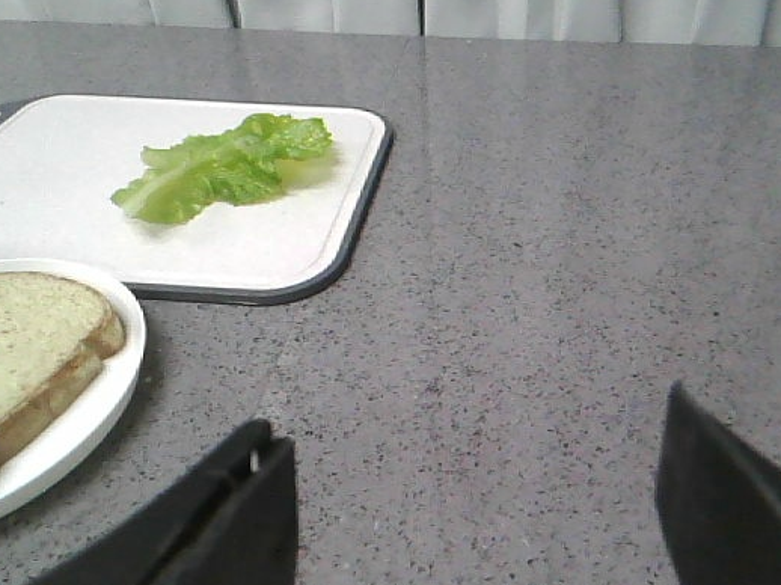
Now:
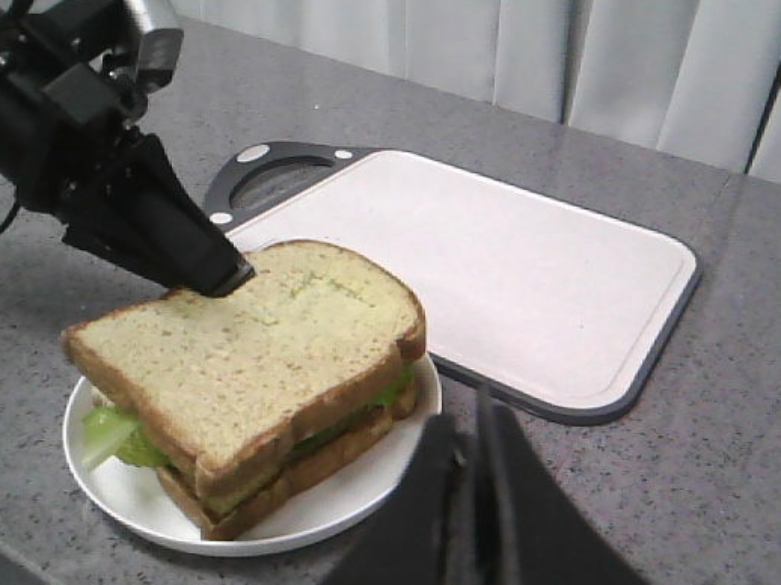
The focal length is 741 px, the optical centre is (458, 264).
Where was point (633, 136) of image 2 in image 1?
[309, 23]
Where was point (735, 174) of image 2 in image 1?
[412, 37]
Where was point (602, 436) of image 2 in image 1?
[321, 302]
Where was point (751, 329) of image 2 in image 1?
[443, 170]
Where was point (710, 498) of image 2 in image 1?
[424, 319]
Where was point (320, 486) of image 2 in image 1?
[32, 442]
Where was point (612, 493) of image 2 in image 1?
[337, 346]
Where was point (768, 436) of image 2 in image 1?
[467, 254]
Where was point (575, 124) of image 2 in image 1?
[248, 25]
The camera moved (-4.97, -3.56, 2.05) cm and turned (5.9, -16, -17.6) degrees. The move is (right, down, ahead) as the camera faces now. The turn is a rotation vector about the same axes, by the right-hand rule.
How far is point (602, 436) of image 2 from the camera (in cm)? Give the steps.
In image 1: (321, 302)
Lens distortion: small
Corrected for the turn = (321, 302) rotated by (-5.9, 16, 17.6) degrees = (510, 366)
Parallax in x = 510 - 602 = -92 px
Pixels from centre = 510 - 458 = 52 px
Depth = (focal length · move right - pixels from centre · move ahead) / parallax = (741 · (-4.97) - 52 · 2.05) / (-92) = (-3682.77 - 106.6) / (-92) = -3789.37 / (-92) = 41.2 cm
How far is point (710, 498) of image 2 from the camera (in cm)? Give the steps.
In image 1: (424, 319)
Lens distortion: small
Corrected for the turn = (424, 319) rotated by (-5.9, 16, 17.6) degrees = (604, 417)
Parallax in x = 604 - 710 = -106 px
Pixels from centre = 604 - 458 = 146 px
Depth = (focal length · move right - pixels from centre · move ahead) / parallax = (741 · (-4.97) - 146 · 2.05) / (-106) = (-3682.77 - 299.3) / (-106) = -3982.07 / (-106) = 37.6 cm
